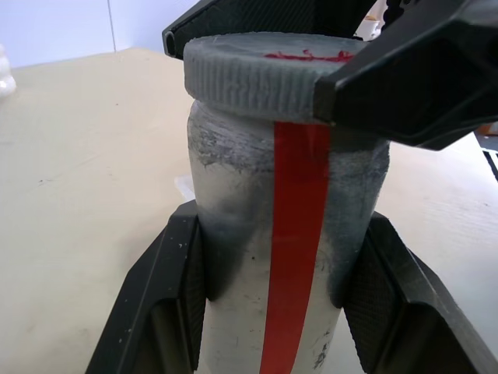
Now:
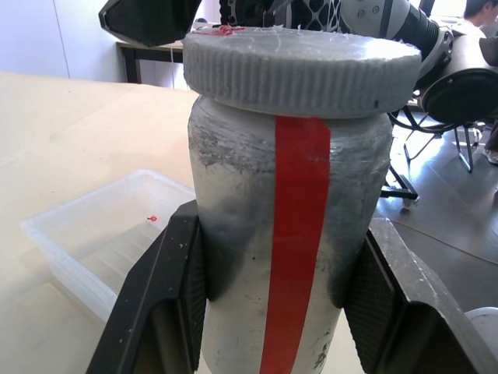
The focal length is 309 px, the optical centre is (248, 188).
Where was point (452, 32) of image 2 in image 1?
out of view
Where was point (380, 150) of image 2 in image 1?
on the gripper
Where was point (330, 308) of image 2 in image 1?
on the gripper
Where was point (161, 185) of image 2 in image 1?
hidden
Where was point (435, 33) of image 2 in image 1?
out of view
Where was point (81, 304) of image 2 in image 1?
hidden
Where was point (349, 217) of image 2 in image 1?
on the gripper
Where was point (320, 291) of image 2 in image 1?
on the gripper
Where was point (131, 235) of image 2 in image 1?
hidden
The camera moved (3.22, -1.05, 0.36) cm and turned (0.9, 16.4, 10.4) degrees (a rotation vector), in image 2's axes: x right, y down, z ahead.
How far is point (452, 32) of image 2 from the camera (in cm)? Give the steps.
In image 1: out of view, so can't triangulate
Estimated depth ≈ 29.0 cm
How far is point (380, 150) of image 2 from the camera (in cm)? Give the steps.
In image 1: it moves with the camera, so can't triangulate
Estimated depth ≈ 6.1 cm
